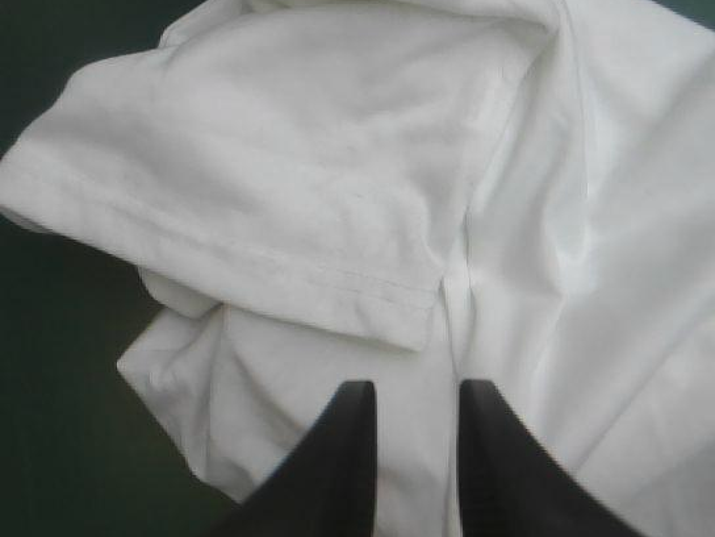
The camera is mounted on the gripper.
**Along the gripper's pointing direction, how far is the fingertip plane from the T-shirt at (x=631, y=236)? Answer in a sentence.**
Moving straight along its axis, the tool tip reaches the level of the T-shirt at (x=631, y=236) after 0.125 m.

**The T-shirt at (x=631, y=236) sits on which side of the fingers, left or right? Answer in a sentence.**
Measured against the claw, the T-shirt at (x=631, y=236) lies right.

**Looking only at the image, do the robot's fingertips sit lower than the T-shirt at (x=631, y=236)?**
Yes.

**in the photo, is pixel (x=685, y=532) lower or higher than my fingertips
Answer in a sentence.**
Pixel (x=685, y=532) is lower in the photo.

